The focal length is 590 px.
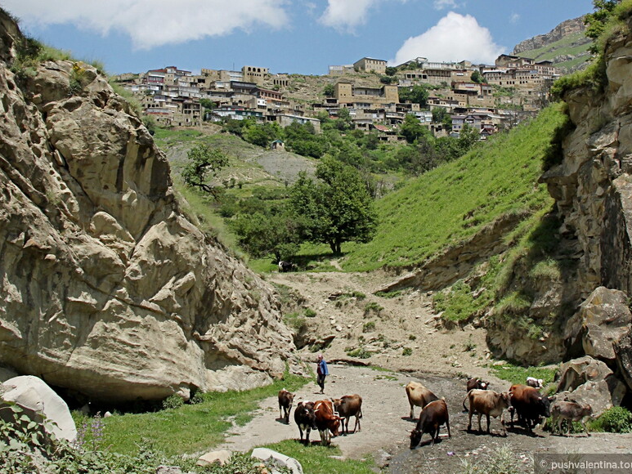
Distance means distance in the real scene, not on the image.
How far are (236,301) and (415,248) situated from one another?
63.3 feet

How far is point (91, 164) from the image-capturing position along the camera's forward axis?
1614 centimetres

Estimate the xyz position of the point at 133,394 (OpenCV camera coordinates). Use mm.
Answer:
(-5042, 4355, 16382)

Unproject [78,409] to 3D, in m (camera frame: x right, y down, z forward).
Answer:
(-6.16, 4.47, 15.39)

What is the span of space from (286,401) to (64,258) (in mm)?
6839

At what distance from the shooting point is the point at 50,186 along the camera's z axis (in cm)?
1499

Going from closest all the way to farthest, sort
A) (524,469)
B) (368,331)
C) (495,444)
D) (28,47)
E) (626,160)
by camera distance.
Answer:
(524,469) → (495,444) → (28,47) → (626,160) → (368,331)

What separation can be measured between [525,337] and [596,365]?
31.8 feet

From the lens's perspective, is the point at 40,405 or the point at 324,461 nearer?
the point at 40,405

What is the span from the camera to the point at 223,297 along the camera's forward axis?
2157cm

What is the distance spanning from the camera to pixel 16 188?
13.6 metres

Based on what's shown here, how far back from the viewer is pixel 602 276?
19635mm

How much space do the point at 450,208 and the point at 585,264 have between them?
60.5ft

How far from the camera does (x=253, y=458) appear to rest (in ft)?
34.1

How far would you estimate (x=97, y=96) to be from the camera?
55.6ft

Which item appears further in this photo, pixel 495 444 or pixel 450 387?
pixel 450 387

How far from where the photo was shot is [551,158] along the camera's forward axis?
2830cm

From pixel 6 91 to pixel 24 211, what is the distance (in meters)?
3.19

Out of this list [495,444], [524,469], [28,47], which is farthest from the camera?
[28,47]

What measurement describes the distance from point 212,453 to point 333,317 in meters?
24.1

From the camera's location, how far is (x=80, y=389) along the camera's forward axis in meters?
15.4

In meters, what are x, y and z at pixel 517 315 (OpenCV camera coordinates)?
(8.84, 3.43, 25.85)

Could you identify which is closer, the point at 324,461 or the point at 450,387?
the point at 324,461
